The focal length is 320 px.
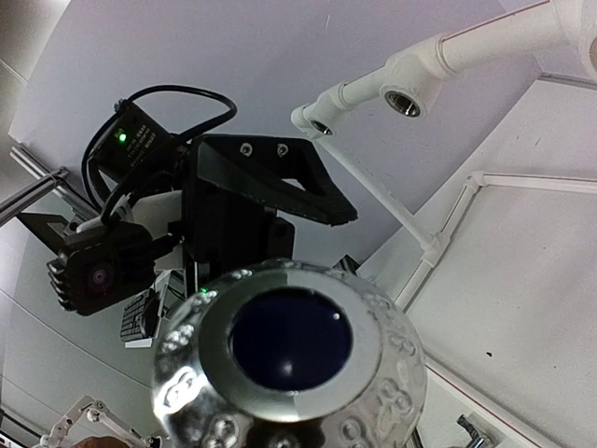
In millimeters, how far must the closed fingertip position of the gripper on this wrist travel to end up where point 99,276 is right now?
112

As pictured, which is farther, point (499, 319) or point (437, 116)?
point (437, 116)

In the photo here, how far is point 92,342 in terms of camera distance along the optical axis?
1.27 metres

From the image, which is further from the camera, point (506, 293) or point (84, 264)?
point (506, 293)

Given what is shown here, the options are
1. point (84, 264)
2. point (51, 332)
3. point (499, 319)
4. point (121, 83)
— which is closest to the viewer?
point (84, 264)

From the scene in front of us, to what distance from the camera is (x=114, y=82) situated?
0.59 m

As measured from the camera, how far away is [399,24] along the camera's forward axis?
574 millimetres

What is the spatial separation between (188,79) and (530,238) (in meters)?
0.72

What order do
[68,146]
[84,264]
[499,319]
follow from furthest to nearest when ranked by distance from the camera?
[68,146] > [499,319] > [84,264]

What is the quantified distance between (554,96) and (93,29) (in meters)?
1.05

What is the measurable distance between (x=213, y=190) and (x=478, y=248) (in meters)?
0.53

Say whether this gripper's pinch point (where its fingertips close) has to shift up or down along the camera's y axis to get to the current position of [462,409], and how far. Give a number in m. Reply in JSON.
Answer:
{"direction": "down", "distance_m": 0.215}

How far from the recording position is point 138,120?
0.20m

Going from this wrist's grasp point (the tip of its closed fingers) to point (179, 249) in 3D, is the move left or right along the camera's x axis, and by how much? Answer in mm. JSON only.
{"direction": "left", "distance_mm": 74}

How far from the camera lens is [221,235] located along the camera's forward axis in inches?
7.33

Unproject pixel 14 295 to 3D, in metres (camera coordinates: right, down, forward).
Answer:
(-1.336, 0.340, 1.123)

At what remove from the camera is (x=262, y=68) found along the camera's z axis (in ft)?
1.99

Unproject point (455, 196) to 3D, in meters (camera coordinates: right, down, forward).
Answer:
(0.368, -0.064, 0.658)

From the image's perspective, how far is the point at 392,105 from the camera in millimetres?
210

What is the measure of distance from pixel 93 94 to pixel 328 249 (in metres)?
0.69

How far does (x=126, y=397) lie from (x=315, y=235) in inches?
60.37

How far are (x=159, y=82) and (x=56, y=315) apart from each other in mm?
1248

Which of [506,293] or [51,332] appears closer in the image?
[506,293]

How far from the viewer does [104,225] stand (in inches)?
6.01

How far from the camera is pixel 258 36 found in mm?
578

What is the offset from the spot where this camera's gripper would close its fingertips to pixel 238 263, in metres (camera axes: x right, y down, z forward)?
(-0.036, -0.027, 0.104)

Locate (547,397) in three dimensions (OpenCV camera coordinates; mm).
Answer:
(323, 218, 276)
